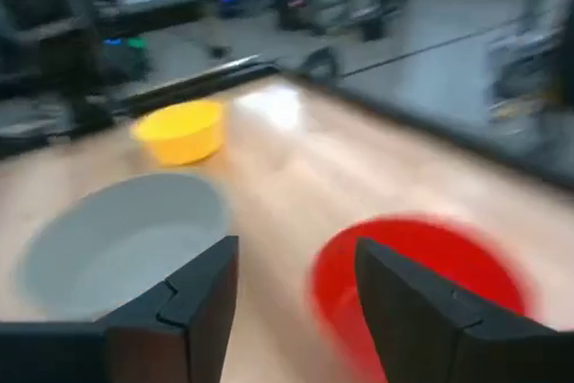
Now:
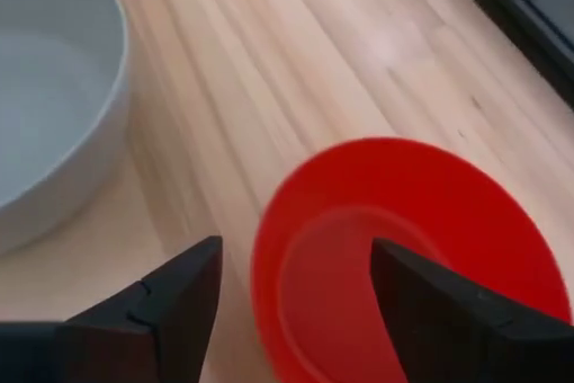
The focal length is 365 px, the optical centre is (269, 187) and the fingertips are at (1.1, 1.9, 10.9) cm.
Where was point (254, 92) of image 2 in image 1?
[299, 226]
